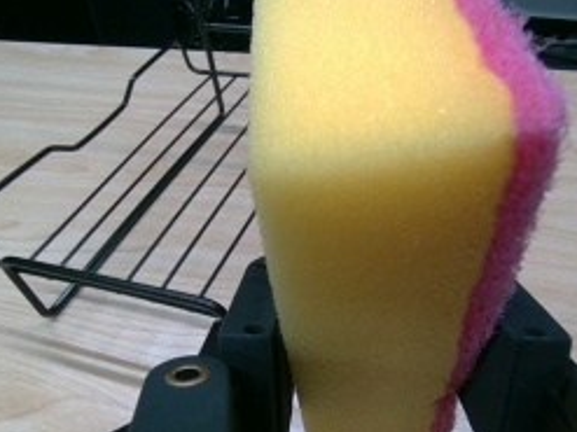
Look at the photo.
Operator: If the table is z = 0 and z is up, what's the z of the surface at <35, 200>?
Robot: 0.0 cm
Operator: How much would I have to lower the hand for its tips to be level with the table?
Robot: 10.1 cm
